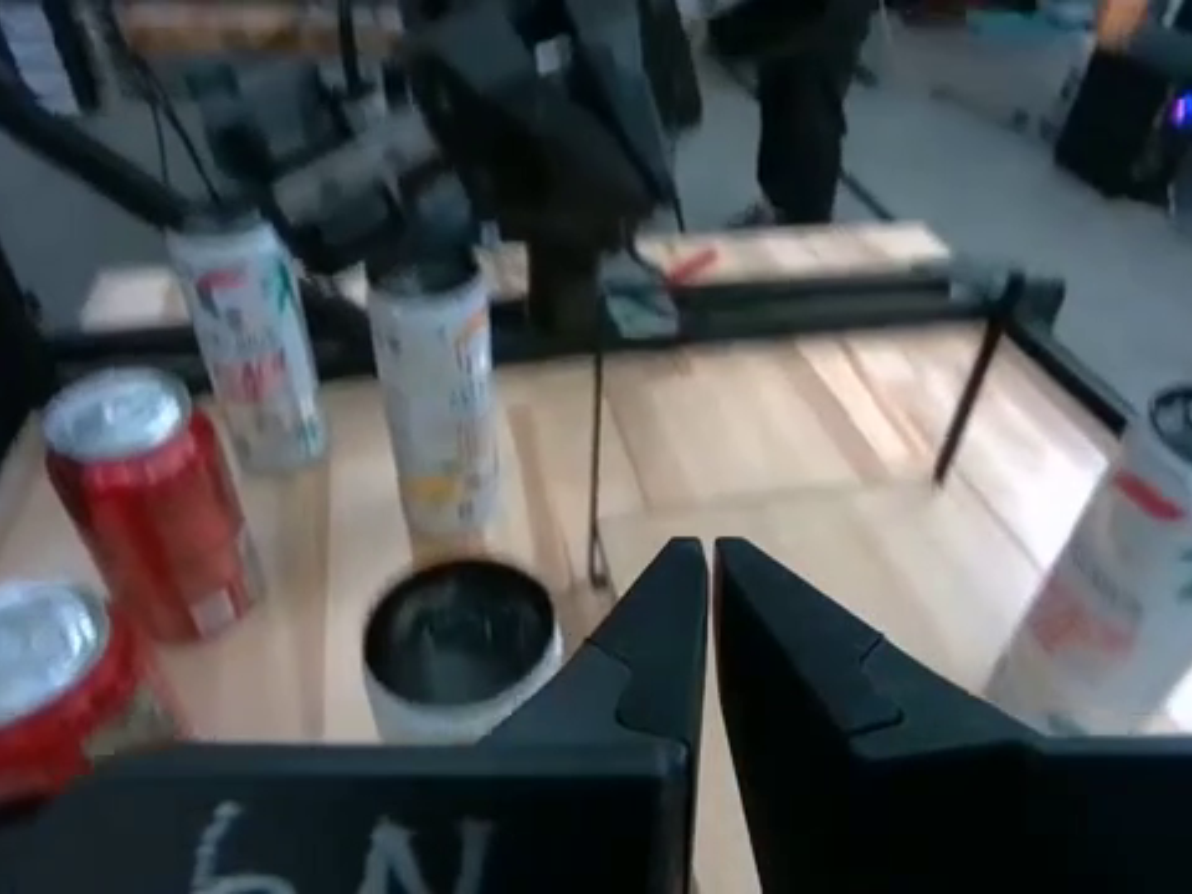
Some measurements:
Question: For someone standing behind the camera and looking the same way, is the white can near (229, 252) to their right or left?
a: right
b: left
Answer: b: left

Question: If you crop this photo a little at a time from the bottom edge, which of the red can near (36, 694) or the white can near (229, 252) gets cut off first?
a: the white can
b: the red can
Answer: b: the red can

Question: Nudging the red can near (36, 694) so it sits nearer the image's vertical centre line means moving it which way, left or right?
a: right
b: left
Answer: a: right

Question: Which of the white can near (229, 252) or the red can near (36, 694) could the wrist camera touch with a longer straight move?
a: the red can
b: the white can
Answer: b: the white can

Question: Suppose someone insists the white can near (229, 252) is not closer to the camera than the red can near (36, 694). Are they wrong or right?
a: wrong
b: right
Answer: b: right

